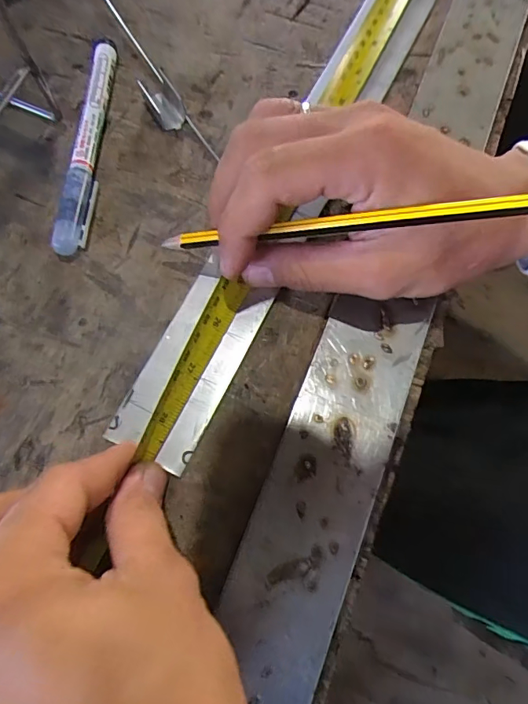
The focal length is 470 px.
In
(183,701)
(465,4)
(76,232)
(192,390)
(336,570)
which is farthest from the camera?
(465,4)

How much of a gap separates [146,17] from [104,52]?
46 mm

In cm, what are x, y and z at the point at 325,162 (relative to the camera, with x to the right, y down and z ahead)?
(2.2, -6.8, 16.9)

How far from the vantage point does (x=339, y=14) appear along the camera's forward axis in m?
0.29

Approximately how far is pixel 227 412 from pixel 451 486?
183 millimetres

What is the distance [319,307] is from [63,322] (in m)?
0.12

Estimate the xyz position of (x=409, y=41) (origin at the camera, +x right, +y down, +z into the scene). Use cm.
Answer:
(8.9, -19.0, 28.9)

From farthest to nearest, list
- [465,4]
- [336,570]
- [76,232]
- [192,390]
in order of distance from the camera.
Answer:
[465,4], [76,232], [192,390], [336,570]

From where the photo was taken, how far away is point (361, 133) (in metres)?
0.17

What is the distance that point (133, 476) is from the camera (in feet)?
0.62

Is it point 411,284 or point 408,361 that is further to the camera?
point 408,361

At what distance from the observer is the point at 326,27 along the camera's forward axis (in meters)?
0.29

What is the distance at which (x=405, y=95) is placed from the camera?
10.88 inches

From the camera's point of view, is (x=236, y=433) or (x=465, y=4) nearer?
(x=236, y=433)

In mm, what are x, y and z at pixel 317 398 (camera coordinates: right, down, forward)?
(25, 21, 216)

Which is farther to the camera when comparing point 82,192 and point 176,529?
point 82,192

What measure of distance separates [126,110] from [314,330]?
170 millimetres

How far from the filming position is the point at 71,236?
23.6cm

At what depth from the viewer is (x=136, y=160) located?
0.846ft

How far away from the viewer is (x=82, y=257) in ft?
0.79

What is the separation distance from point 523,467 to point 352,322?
0.549 feet

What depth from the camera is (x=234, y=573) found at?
0.19m

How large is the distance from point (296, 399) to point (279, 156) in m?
0.10
